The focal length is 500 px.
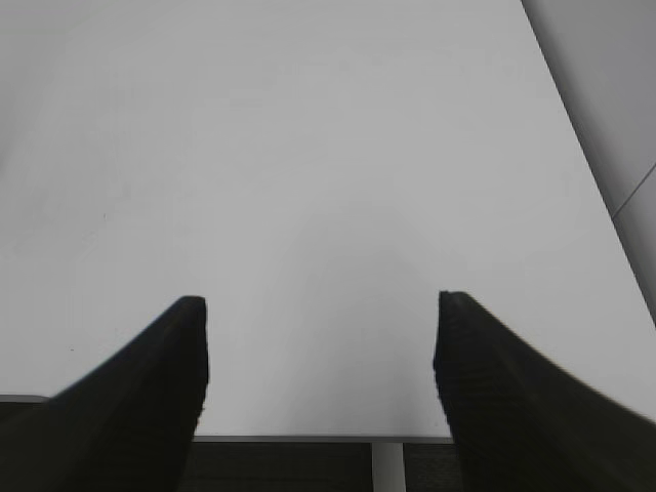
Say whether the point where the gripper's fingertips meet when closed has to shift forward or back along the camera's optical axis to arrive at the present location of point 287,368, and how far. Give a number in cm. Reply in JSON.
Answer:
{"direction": "forward", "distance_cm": 23.6}

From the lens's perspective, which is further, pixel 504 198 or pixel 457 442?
pixel 504 198

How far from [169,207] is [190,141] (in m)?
0.08

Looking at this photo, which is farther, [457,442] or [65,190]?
[65,190]

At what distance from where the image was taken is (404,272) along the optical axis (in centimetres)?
40.8

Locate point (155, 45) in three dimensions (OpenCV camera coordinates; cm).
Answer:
(-19.5, -20.2, 56.5)

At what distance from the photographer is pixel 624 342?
0.38 meters

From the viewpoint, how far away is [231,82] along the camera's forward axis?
21.04 inches

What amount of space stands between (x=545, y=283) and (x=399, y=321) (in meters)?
0.13

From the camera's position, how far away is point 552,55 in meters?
0.62

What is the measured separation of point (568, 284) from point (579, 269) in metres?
0.02

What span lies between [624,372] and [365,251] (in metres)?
0.21

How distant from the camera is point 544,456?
6.9 cm

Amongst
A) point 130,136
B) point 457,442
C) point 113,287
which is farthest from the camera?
point 130,136

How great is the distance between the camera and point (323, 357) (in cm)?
36.3

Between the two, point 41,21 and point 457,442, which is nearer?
point 457,442

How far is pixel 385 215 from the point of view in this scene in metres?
0.44

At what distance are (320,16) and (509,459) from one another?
0.60 m

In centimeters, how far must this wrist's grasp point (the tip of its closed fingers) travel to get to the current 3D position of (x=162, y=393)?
4.3

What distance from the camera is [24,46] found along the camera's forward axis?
0.55 metres

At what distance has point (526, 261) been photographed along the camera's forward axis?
0.42 m

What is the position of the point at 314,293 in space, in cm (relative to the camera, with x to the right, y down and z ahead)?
(-1.3, 5.2, 39.2)

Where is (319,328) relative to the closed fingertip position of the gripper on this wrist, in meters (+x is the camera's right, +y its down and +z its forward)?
(-0.007, 0.051, 0.255)

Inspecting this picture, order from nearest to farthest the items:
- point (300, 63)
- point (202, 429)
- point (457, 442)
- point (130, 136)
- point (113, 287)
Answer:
1. point (457, 442)
2. point (202, 429)
3. point (113, 287)
4. point (130, 136)
5. point (300, 63)

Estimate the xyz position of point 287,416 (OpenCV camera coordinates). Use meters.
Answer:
(-0.029, 0.127, 0.339)

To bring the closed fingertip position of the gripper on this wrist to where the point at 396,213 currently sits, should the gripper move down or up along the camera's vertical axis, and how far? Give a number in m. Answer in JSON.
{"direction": "up", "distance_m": 0.037}

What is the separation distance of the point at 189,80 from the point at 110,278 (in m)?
0.24
